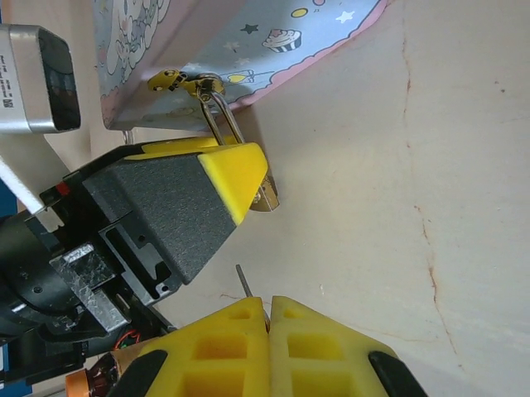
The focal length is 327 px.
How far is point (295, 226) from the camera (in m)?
0.182
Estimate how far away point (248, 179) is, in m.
0.148
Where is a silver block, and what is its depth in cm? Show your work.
Pixel: (37, 74)
Edges: (40, 26), (40, 133)
Apparent size = 133 - 26 = 107 px
Actual size ≈ 4.3 cm
Depth = focal length × actual size / apparent size = 327 × 4.3 / 107 = 13.1 cm
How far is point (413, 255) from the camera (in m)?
0.128
